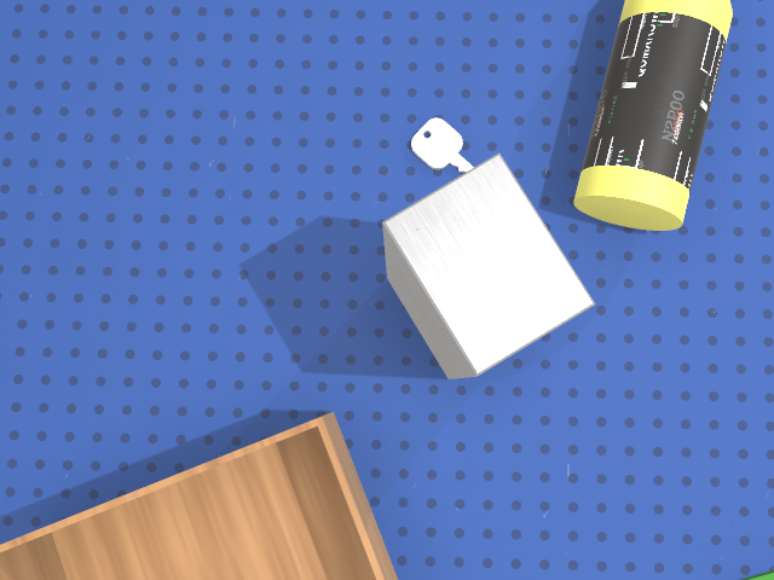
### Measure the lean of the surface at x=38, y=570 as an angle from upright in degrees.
0

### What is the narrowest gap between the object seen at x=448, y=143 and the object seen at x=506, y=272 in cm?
2.6

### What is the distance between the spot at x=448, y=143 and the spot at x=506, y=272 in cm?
17.5

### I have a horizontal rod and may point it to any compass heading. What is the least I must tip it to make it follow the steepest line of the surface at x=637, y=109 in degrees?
27

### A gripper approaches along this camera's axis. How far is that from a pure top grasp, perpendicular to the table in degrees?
6

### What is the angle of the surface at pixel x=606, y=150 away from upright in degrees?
40

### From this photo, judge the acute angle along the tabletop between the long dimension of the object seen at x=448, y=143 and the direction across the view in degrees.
43

